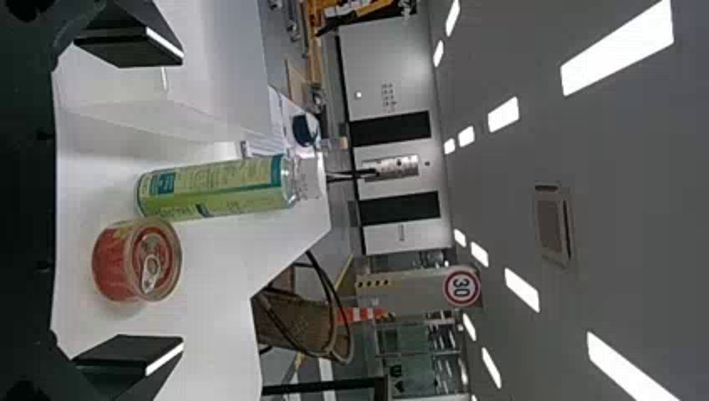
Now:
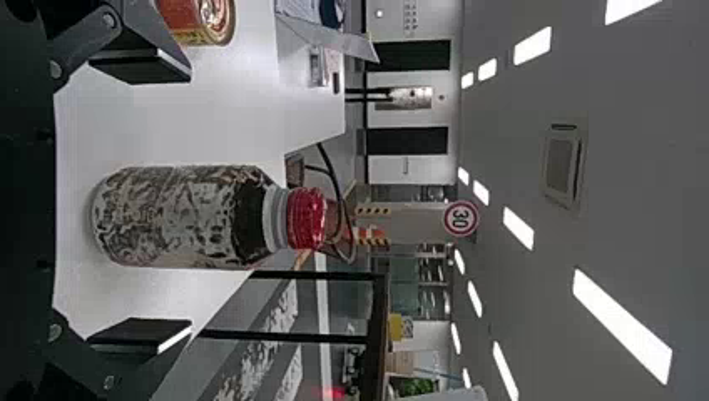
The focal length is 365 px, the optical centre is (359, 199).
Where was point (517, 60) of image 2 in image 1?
[492, 128]
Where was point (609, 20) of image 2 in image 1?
[567, 91]
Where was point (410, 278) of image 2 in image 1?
[421, 348]
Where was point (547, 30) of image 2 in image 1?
[514, 100]
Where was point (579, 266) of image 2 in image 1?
[592, 329]
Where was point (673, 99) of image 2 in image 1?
[641, 160]
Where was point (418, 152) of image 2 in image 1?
[412, 218]
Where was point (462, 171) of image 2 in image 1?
[458, 233]
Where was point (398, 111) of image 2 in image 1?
[388, 180]
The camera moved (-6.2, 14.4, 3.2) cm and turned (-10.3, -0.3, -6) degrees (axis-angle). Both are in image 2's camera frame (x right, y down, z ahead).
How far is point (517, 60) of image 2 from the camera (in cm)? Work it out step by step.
Same point in image 1: (492, 128)
Lens distortion: small
Corrected for the turn = (492, 128) rotated by (10.3, 0.3, 6) degrees = (511, 72)
Shift in y = 72 - 60 = 12 px
Pixels from centre = 72 - 199 = -127 px
Depth = (focal length * move down - pixels from centre * move ahead) / shift = (365 * 14.4 - (-127) * 3.2) / 12 = (5256 - (-406.4)) / 12 = 5662.4 / 12 = 471.9 cm
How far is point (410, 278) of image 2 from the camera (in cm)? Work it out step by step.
Same point in image 1: (421, 348)
Lens distortion: small
Corrected for the turn = (421, 348) rotated by (10.3, 0.3, 6) degrees = (408, 281)
Shift in y = 281 - 278 = 3 px, too small to triangulate
Estimated depth ≈ 821.5 cm
